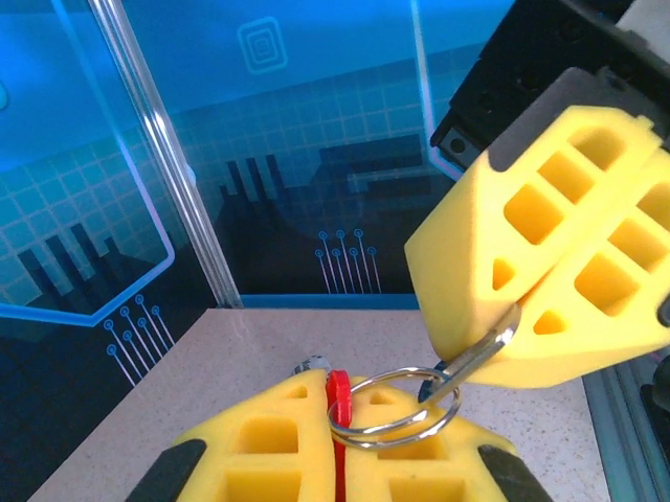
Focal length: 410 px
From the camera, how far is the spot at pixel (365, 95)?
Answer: About 635 millimeters
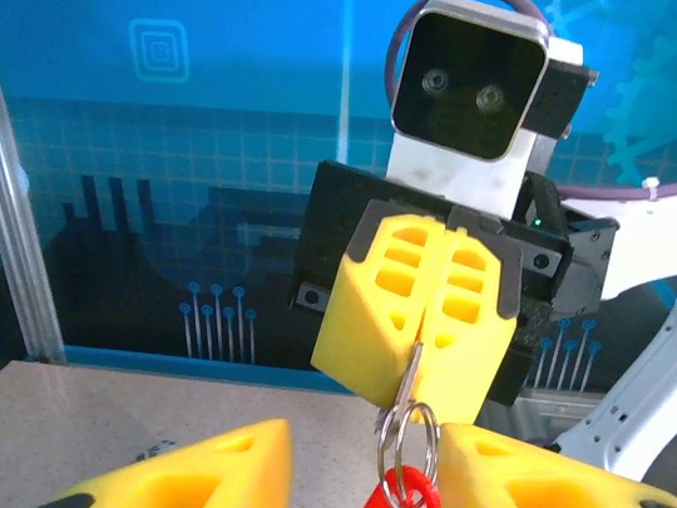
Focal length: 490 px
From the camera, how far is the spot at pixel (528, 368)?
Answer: About 182 millimeters
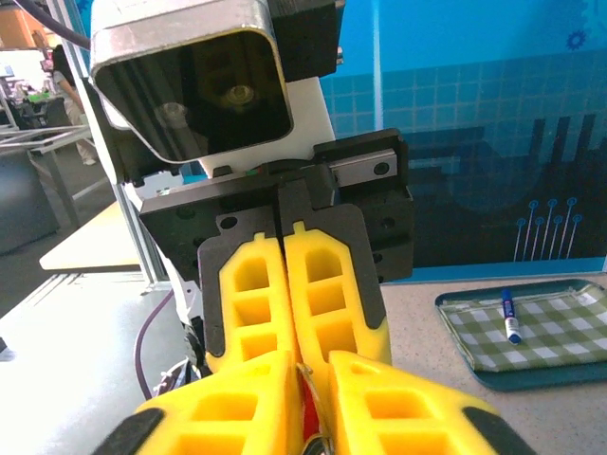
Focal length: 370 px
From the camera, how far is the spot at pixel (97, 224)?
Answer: About 1122 millimeters
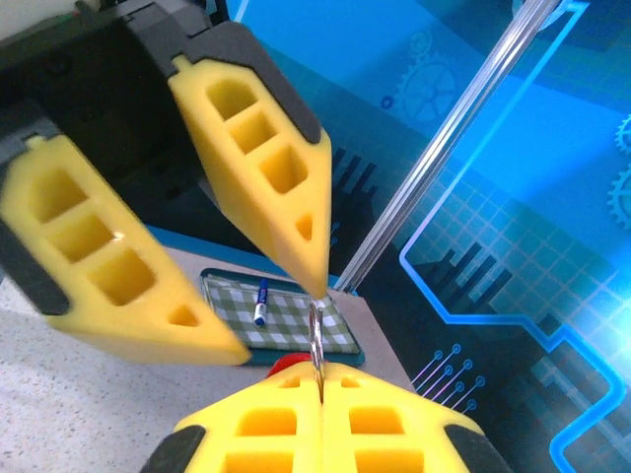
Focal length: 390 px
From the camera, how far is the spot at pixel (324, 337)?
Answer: About 740 millimeters
